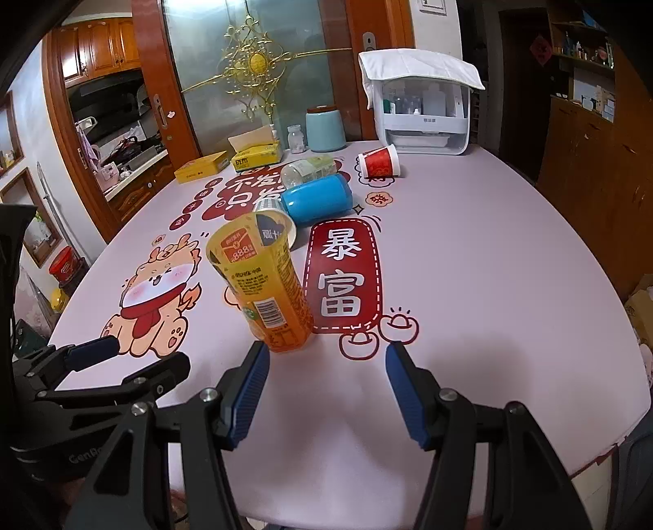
In the actual world, the spot at pixel <369, 490> is how far from the spot at pixel <330, 196>?

36.6 cm

Find the distance between the spot at pixel <500, 355> and the camera.

20.3 cm

Determine whether the spot at pixel <125, 248> is positioned farther from the camera than the spot at pixel <382, 336>.

Yes

